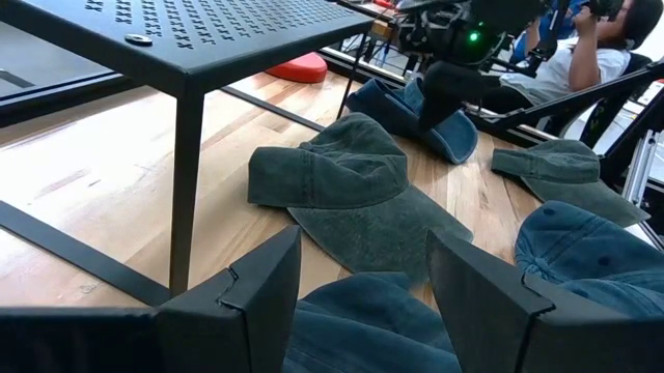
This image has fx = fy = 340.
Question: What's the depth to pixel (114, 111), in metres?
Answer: 0.354

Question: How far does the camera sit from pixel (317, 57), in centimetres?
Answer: 69.9

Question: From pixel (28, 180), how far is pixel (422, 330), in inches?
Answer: 12.1

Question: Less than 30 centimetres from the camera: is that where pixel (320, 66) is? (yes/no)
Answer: no

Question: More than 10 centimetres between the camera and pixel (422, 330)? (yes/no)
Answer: yes

